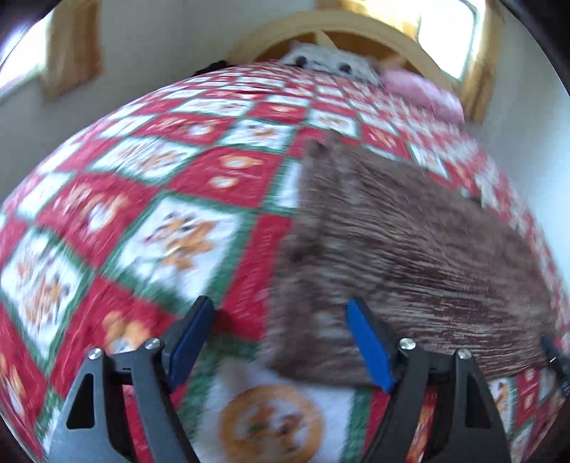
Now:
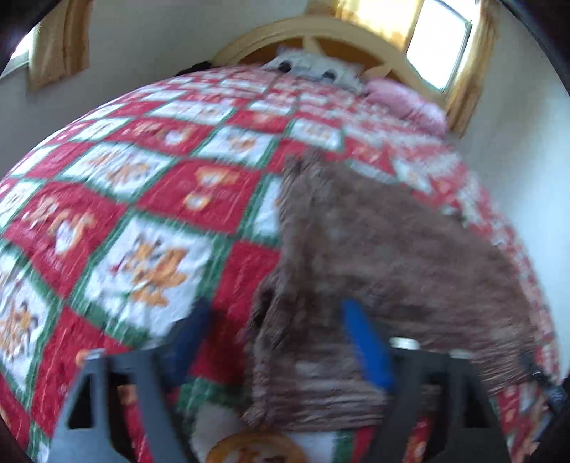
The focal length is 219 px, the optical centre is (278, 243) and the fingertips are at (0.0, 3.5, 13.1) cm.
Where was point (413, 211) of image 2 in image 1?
[429, 188]
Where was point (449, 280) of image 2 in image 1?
[464, 251]
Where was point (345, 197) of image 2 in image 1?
[361, 174]
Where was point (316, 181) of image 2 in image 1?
[334, 162]
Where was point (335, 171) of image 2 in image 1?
[351, 152]
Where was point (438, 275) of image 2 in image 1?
[453, 245]
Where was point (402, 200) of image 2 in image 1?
[418, 180]
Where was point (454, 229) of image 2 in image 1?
[472, 207]
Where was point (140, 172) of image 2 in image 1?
[169, 161]
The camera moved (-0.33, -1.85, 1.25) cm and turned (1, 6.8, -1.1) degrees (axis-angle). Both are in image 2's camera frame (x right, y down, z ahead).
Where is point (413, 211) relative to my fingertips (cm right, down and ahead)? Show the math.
Same point in image 1: (429, 188)
Lens distortion: too large to triangulate
Depth ~ 21.4 cm
Right of the camera ~ 15.4 cm
Down from the camera ~ -3.7 cm
Offset = (right, down, depth) - fingertips = (15.4, -3.7, 21.4) - (0.0, 3.5, 13.1) = (15.4, -7.2, 8.3) cm
Would closing now pinch that exact spot? no
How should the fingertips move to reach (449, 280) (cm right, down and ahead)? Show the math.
Same point in image 1: (464, 251)
Lens distortion: too large to triangulate
Depth ~ 16.2 cm
Right of the camera ~ 16.6 cm
Down from the camera ~ 3.7 cm
Offset = (right, down, depth) - fingertips = (16.6, 3.7, 16.2) - (0.0, 3.5, 13.1) = (16.6, 0.2, 3.1) cm
Would closing now pinch that exact spot? no
